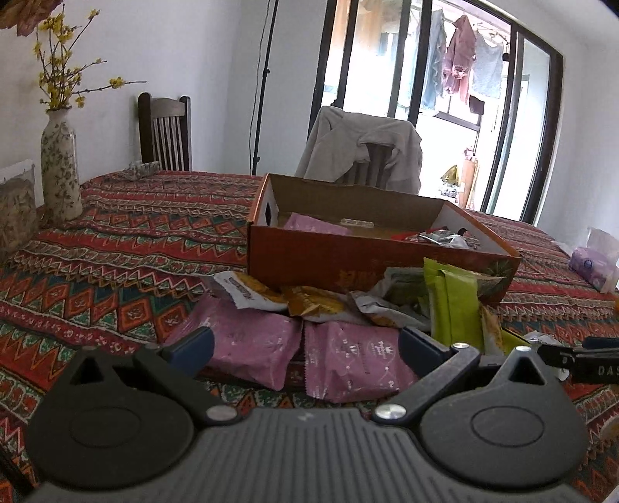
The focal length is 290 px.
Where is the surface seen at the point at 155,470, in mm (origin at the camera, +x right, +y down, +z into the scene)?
(-28, 39, 36)

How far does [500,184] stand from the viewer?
2108 millimetres

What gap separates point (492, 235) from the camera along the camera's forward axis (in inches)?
13.66

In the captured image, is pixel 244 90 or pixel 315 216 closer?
pixel 315 216

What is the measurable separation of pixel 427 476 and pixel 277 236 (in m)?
0.229

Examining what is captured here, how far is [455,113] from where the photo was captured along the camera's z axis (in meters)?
3.178

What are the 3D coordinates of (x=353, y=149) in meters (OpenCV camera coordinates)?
(0.202, -0.472, 1.185)

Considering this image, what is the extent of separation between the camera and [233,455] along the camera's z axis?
4.4cm

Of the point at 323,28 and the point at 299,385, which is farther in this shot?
the point at 323,28

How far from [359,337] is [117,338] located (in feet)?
0.630

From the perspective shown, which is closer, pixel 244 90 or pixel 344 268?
pixel 344 268

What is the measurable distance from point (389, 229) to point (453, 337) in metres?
0.328

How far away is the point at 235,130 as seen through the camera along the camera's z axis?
175.6 cm

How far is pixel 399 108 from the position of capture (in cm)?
189.0

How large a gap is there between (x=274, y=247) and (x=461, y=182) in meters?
4.116

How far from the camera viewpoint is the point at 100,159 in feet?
1.883

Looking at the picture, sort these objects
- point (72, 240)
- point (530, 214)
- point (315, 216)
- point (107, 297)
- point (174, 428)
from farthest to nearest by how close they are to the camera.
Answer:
point (530, 214) → point (315, 216) → point (72, 240) → point (107, 297) → point (174, 428)

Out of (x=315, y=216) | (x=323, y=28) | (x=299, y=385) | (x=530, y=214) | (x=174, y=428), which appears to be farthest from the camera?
(x=530, y=214)

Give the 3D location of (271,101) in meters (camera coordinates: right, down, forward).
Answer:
(-0.232, -1.024, 1.689)

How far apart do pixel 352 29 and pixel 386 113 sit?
68.9 centimetres

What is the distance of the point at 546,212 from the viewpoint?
2.090 metres

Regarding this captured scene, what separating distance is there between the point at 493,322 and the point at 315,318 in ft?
0.451

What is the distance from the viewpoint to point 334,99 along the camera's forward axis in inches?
72.18
